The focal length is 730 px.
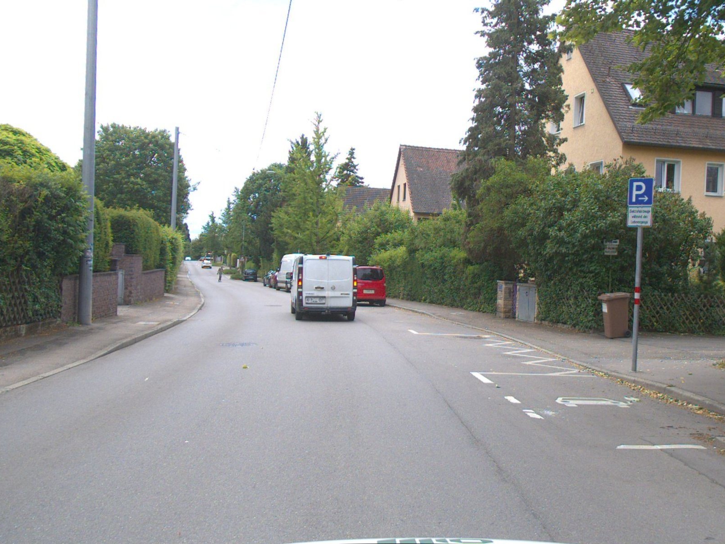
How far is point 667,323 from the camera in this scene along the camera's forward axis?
63.2 ft

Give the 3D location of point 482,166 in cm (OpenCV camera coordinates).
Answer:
(415, -346, 2501)

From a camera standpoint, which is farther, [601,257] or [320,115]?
[320,115]

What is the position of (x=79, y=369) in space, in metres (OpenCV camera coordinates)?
(-4.61, 1.51, 12.17)

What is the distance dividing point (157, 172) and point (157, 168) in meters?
2.31

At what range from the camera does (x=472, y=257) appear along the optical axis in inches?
1080

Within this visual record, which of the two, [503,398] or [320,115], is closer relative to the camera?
[503,398]

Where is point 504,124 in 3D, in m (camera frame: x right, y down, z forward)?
(5.11, -5.05, 26.12)

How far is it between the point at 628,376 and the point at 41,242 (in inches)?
445

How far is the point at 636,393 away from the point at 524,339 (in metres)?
7.42

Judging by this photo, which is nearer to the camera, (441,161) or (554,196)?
(554,196)

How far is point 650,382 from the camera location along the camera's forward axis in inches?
402

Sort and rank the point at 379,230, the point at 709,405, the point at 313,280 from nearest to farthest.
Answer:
the point at 709,405
the point at 313,280
the point at 379,230

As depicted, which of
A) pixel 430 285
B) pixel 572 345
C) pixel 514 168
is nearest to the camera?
pixel 572 345

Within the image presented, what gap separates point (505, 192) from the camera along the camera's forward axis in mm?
22558

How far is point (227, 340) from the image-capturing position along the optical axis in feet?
57.1

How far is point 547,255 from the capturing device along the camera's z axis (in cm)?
2066

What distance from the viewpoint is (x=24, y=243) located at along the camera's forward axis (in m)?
14.3

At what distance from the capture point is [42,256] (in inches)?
597

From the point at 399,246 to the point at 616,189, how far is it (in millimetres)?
23127

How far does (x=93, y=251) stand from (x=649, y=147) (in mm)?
19680

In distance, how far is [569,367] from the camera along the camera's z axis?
12.6m

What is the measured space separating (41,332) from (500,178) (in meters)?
13.8
